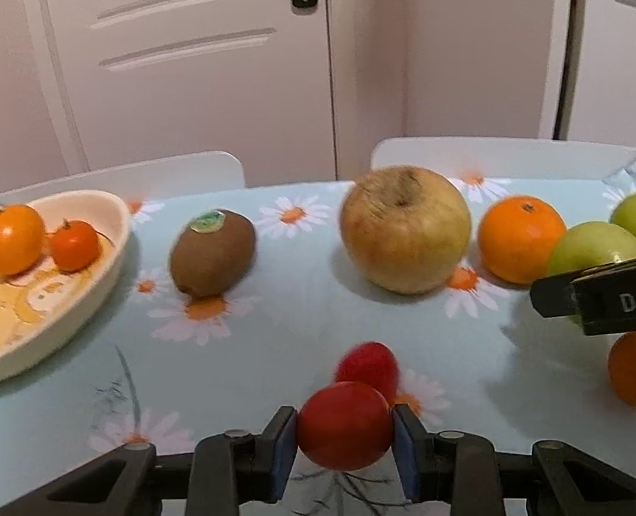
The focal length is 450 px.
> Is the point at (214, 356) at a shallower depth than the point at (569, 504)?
No
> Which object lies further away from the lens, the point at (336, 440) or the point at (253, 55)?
point at (253, 55)
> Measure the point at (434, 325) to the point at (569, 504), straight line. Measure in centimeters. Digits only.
17.8
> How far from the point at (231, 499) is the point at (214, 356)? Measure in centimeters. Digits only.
16.5
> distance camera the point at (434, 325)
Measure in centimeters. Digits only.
23.6
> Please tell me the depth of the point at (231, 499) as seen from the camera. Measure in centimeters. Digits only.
7.2
